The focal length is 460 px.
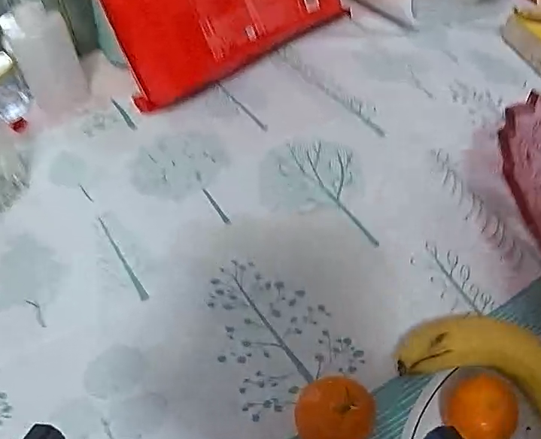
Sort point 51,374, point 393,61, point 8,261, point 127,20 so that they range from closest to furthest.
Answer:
point 51,374
point 8,261
point 127,20
point 393,61

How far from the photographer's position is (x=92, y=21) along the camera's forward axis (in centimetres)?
52.1

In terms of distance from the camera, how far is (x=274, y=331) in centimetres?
29.2

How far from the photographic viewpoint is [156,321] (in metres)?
0.30

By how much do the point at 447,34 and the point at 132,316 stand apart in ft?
1.69

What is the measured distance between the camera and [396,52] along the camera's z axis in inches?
20.01

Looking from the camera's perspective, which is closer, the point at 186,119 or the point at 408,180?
the point at 408,180

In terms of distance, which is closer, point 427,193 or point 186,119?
point 427,193

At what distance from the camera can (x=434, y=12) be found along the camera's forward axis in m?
0.55

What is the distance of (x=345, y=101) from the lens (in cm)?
44.5

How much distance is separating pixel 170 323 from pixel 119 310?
0.129 ft

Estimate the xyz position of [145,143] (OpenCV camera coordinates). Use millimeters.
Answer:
(-114, -73, 416)

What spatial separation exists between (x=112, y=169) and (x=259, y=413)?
0.25 meters

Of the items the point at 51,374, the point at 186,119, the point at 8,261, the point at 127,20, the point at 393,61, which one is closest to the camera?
the point at 51,374

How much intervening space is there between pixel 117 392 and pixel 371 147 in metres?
0.29

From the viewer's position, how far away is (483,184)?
1.226 feet

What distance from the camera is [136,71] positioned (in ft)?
1.34

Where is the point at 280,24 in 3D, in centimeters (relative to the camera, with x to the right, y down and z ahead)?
(1.3, -21.3, 47.1)

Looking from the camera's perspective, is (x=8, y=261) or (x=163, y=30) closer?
(x=8, y=261)

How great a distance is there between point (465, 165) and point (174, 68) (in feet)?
0.91

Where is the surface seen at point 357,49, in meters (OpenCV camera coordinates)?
(0.101, -0.201, 0.511)

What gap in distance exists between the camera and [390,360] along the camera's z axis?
277 millimetres

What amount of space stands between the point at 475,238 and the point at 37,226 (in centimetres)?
35.8
